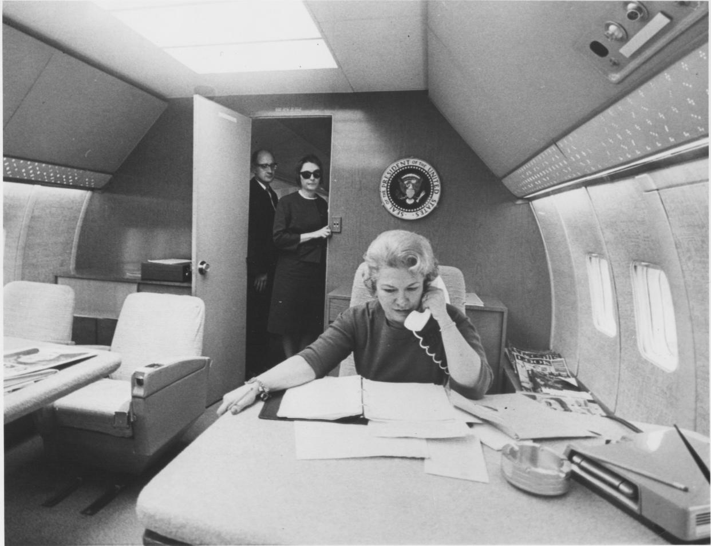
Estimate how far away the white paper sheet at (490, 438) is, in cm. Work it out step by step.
Edges: (472, 426), (505, 446)
Real size ≈ 10.5 cm
Size in the image = √((505 - 472)² + (446 - 426)²) = 39 px
Focal length ≈ 450 px
Depth = focal length × real size / size in the image = 450 × 10.5 / 39 = 121.2 cm
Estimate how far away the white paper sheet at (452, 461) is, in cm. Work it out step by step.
Edges: (423, 465), (486, 466)
Real size ≈ 15.5 cm
Size in the image = √((486 - 423)² + (466 - 465)²) = 63 px
Depth = focal length × real size / size in the image = 450 × 15.5 / 63 = 110.7 cm
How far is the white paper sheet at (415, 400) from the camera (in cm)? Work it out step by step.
Edges: (362, 404), (453, 406)
Real size ≈ 28.3 cm
Size in the image = √((453 - 362)² + (406 - 404)²) = 91 px
Depth = focal length × real size / size in the image = 450 × 28.3 / 91 = 139.9 cm
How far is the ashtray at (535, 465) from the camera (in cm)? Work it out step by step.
Edges: (500, 469), (570, 469)
Real size ≈ 15.7 cm
Size in the image = 570 - 500 = 70 px
Depth = focal length × real size / size in the image = 450 × 15.7 / 70 = 100.9 cm
